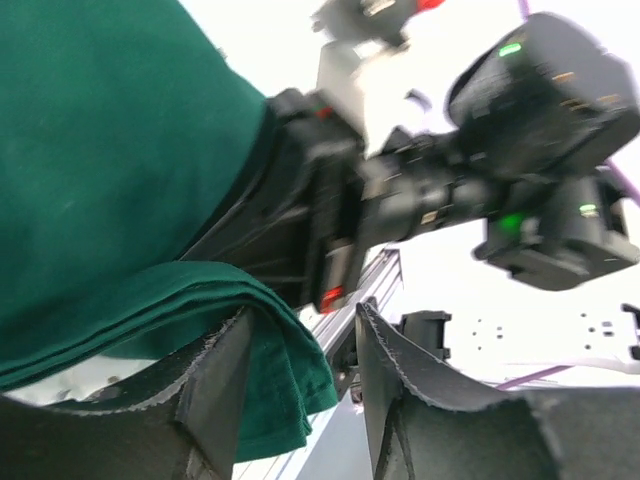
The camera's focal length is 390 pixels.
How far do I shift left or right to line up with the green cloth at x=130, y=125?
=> Left: 0.084m
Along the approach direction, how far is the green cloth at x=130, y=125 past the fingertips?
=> ~0.084m
